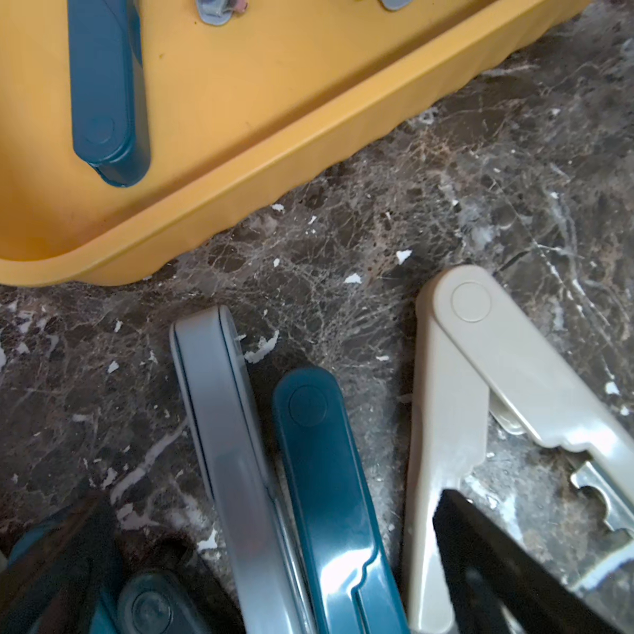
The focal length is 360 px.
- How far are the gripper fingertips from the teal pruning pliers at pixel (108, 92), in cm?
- about 19.2 centimetres
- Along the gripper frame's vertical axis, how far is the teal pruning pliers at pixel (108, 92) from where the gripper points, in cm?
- up: 9.7 centimetres
